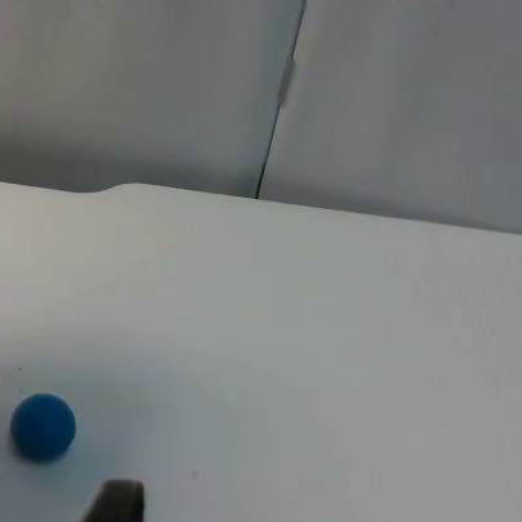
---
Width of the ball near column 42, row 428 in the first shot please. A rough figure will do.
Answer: 44 mm
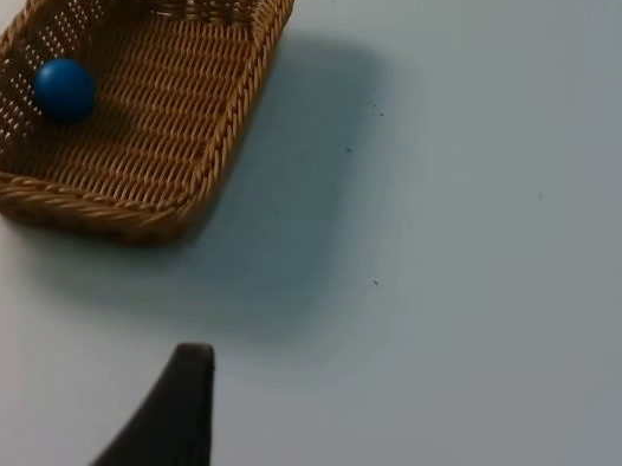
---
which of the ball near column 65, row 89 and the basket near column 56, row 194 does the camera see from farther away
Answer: the ball
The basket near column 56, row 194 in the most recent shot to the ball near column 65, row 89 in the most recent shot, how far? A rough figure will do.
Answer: 119 mm
